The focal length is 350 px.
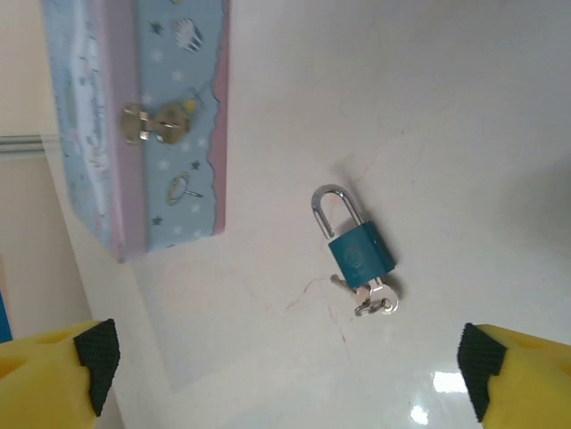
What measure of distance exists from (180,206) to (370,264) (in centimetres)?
13.2

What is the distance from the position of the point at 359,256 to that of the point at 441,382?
0.065 metres

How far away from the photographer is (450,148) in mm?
131

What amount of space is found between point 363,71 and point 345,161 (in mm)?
40

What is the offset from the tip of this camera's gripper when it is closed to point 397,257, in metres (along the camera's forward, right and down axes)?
(0.063, 0.050, -0.014)

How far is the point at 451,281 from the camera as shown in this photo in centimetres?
14.0

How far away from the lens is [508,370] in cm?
7.5

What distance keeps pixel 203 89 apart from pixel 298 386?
0.199 meters

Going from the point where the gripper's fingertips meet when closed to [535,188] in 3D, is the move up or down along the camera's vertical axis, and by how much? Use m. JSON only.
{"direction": "up", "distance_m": 0.042}

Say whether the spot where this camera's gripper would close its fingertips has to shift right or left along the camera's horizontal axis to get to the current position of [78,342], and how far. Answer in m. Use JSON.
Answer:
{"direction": "left", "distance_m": 0.048}

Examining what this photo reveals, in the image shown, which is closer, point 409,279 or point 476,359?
point 476,359

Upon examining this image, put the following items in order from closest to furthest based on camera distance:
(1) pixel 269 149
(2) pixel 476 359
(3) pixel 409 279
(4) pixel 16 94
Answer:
(2) pixel 476 359
(3) pixel 409 279
(1) pixel 269 149
(4) pixel 16 94

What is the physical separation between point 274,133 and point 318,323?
11.3cm

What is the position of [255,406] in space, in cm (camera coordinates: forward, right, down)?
(27.6, -2.1, 15.3)

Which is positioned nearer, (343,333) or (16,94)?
(343,333)

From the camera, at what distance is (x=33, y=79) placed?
2.066 feet

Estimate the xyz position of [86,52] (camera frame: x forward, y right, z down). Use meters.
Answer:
(0.191, -0.108, -0.089)

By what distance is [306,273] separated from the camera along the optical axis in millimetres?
203

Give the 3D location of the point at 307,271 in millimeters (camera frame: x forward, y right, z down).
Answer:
(202, 14, 34)

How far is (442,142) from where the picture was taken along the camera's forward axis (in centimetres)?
13.3

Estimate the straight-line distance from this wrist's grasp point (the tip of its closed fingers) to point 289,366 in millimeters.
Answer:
155

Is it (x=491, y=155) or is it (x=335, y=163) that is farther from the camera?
(x=335, y=163)

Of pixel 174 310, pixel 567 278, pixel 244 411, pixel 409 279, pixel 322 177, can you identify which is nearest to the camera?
pixel 567 278

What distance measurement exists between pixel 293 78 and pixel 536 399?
0.164 m

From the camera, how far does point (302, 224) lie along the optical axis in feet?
0.650

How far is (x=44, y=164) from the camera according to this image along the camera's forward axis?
81.9 centimetres

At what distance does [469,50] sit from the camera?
0.120 meters
